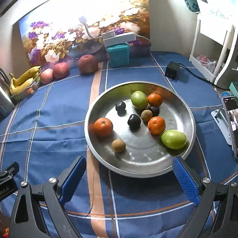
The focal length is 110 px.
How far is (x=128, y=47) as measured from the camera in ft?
1.142

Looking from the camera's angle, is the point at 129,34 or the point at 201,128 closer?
the point at 201,128

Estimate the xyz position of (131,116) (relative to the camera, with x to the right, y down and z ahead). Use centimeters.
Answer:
(2.7, -0.5, 24.0)

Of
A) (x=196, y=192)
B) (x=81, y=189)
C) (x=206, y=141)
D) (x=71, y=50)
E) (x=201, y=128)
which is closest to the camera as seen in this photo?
(x=196, y=192)

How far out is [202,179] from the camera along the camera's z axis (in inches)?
2.27

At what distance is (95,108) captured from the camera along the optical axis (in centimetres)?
26.0

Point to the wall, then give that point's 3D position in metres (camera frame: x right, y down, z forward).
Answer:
[168,33], at (0.238, -0.443, 0.409)

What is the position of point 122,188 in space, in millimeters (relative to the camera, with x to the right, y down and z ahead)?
(4, 126, 177)

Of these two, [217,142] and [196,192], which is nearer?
[196,192]

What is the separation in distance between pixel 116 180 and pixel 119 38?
42.7cm

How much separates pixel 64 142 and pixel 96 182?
0.124 metres

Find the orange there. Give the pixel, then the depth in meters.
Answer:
(155, 99), 0.251 meters

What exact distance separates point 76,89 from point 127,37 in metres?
0.256

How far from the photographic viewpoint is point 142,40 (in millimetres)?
388

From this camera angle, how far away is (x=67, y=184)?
0.221 ft

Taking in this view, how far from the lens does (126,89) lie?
29.3cm

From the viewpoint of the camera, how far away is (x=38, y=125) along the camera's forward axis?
0.291m

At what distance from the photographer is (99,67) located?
42.2 centimetres

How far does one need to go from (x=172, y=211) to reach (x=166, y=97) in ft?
0.863
